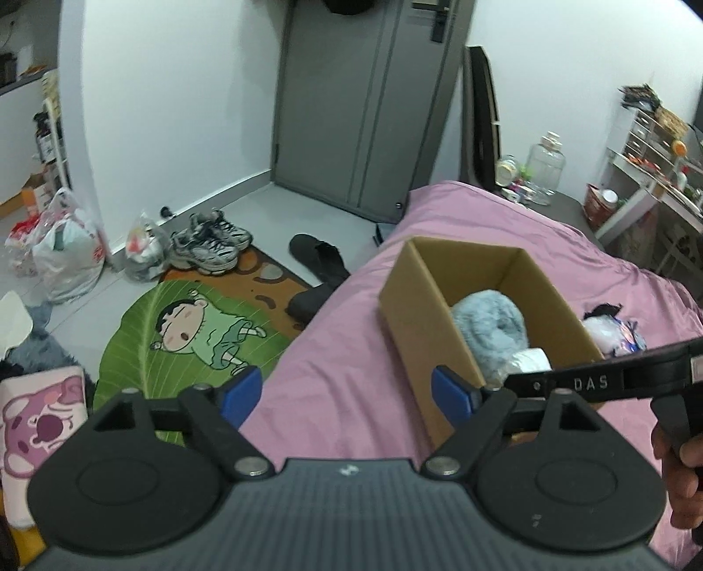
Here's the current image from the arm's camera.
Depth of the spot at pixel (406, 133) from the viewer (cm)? 120.6 cm or so.
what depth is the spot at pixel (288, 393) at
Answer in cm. Roughly 28.1 cm.
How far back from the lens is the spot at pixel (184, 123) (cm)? I'd say 98.3 cm.
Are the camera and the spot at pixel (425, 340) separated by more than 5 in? yes
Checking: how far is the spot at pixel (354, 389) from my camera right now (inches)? 11.2 in from the camera.
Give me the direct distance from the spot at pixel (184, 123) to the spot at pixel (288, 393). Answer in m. 1.146 m or so.
